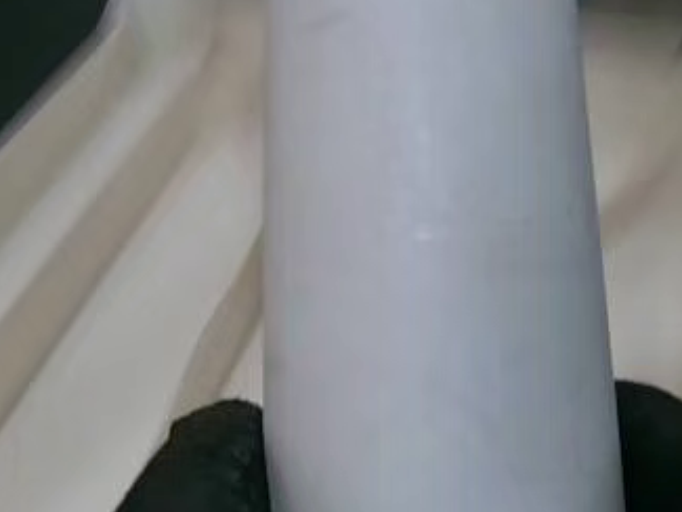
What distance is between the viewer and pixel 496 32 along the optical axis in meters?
0.090

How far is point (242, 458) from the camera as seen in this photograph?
8.2 centimetres

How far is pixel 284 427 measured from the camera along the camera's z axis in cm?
8.3

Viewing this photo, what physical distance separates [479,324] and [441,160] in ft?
0.055

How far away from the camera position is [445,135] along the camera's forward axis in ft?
0.278

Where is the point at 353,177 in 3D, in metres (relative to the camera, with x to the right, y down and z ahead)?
(0.001, -0.008, 0.085)

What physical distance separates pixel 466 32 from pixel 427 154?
0.014 metres

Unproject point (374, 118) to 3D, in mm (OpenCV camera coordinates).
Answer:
(3, -13, 86)

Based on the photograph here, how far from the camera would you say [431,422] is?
0.244 ft

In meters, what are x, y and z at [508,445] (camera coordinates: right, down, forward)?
(0.015, 0.017, 0.074)

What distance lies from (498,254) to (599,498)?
24 mm

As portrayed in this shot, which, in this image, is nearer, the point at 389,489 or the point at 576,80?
the point at 389,489

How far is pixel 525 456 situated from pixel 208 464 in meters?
0.029

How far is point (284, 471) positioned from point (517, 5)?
53mm

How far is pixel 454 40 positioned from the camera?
0.290ft

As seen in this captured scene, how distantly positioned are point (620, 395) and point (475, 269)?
0.025 m

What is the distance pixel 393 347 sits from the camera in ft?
0.254

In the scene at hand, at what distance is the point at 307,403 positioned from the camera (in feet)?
0.265

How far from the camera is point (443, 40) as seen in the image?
0.088m
